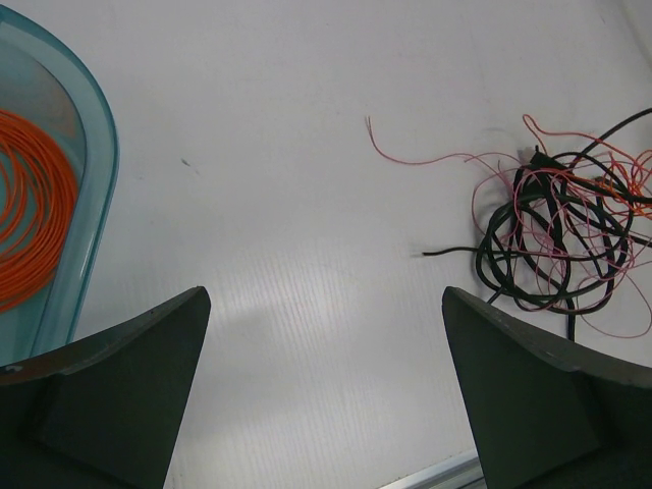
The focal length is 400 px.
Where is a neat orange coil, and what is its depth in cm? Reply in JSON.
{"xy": [39, 175], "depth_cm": 25.6}
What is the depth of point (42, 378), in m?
0.068
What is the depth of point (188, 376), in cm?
13.1
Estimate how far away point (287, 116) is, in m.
0.327
